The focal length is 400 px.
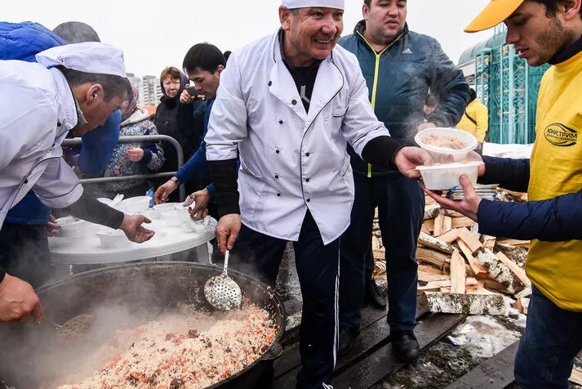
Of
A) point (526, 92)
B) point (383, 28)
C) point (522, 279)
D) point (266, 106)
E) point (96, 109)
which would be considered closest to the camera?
point (96, 109)

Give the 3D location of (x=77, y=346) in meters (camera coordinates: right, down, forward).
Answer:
(-1.18, 0.83, 2.17)

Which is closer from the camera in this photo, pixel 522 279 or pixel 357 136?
pixel 357 136

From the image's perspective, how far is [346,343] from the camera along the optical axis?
343 centimetres

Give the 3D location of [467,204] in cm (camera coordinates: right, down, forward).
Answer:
(82, 4, 189)

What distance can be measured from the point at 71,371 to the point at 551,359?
7.89ft

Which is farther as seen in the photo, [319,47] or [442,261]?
[442,261]

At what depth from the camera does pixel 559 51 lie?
1.79m

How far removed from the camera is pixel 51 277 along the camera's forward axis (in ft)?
9.50

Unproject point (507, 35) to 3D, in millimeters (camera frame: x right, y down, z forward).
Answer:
(1063, -785, 1968)

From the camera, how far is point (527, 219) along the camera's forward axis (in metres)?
1.71

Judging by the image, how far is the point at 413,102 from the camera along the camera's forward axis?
3.43 metres

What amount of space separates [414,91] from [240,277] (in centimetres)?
219

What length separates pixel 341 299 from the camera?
139 inches

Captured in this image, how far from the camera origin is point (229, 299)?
2.32 meters

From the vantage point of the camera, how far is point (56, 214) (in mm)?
3531

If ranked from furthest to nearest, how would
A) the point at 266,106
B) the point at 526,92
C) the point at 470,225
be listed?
the point at 526,92
the point at 470,225
the point at 266,106

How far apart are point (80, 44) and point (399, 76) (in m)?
2.47

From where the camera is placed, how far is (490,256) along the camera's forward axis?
15.8 feet

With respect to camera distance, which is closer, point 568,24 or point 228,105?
point 568,24

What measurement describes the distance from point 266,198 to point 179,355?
1053 millimetres

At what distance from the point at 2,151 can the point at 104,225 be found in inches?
48.9

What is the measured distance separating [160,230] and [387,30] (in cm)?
249
